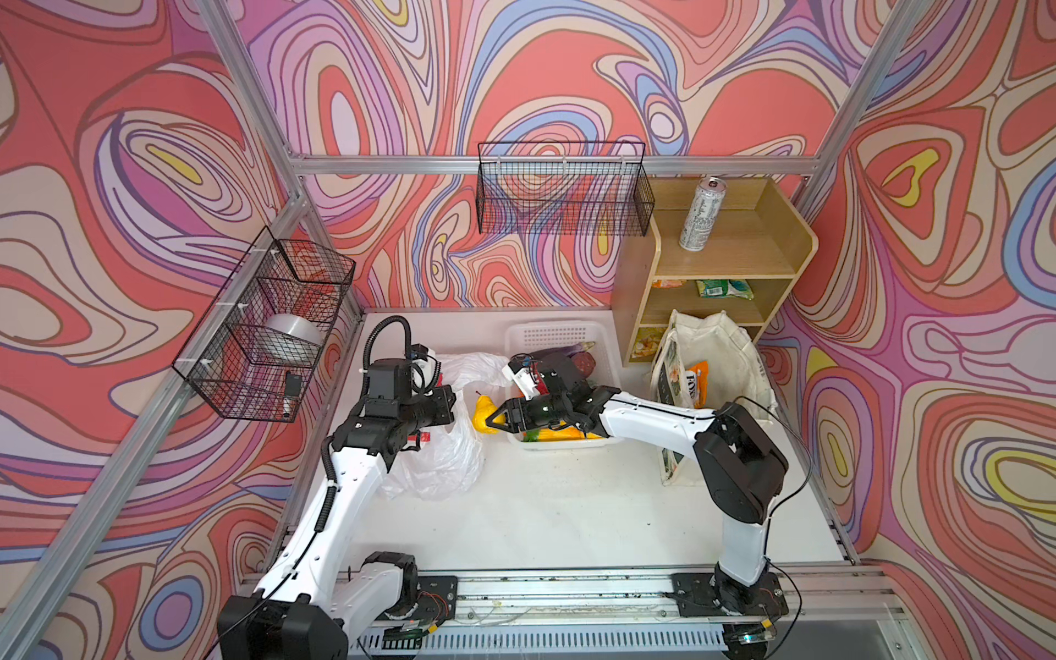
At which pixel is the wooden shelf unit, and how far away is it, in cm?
(652, 278), 86.4 cm
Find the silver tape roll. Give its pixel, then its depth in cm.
(298, 325), 74.9 cm
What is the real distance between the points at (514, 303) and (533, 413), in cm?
54.7
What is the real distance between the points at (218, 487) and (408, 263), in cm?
68.8
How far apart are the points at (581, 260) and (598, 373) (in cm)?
33.9
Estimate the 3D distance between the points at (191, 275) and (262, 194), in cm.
27.4
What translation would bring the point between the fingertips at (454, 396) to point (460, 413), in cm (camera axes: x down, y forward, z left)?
3.2, -2.3, -1.6
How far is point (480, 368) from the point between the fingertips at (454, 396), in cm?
8.1
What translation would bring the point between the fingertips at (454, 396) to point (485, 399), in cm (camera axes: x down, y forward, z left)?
1.3, 6.0, -5.6
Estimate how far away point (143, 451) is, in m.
0.555
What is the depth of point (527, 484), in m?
0.893
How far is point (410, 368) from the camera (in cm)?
63.0
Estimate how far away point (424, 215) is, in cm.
104.6
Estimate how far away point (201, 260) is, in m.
0.685
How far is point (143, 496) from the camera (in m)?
0.579
